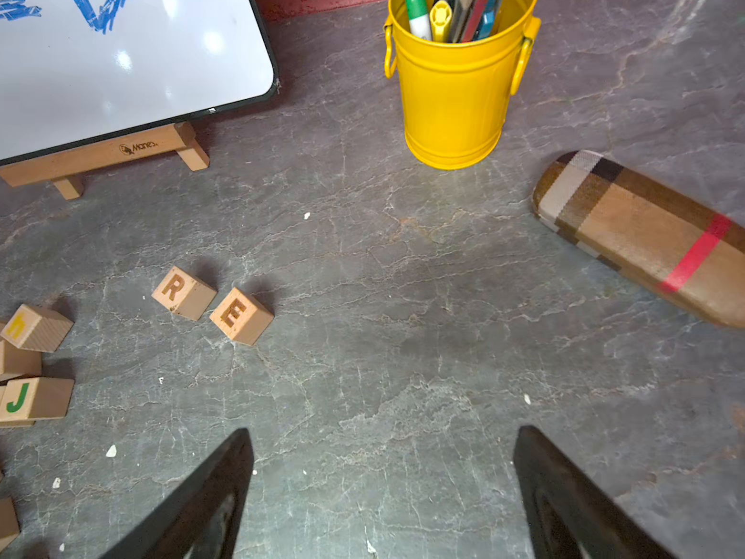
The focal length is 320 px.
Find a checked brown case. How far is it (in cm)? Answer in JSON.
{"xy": [661, 240], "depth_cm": 21.4}
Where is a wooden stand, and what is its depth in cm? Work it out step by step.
Location: (101, 157)
Endpoints: (14, 186), (199, 144)
Span in the image = √((199 − 14)² + (186 − 144)²) = 190 px
Real span ≈ 18.5 cm
Depth = focal length × real span / span in the image = 320 × 18.5 / 190 = 31.2 cm
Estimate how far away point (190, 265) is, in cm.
31.0
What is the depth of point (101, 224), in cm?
34.6
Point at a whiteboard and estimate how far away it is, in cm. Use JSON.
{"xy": [76, 76], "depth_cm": 28.3}
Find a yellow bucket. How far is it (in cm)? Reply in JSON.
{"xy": [453, 95], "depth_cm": 23.0}
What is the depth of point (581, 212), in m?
0.234
